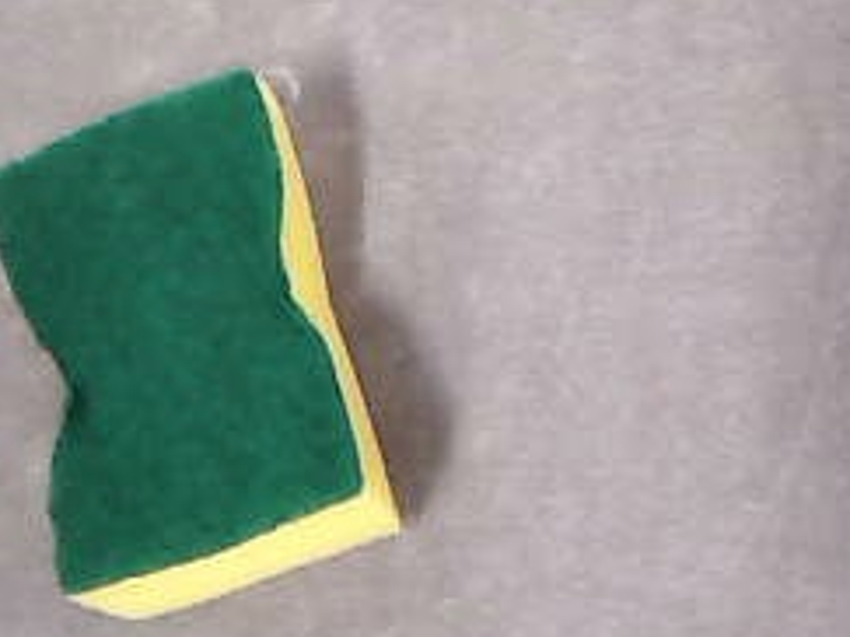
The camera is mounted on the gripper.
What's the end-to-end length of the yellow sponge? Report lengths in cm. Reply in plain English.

Best guess, 10.4 cm.

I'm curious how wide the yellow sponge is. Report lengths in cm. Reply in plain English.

Around 5.9 cm, I'd say.

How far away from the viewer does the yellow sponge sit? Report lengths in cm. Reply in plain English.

The yellow sponge sits about 31.8 cm away.

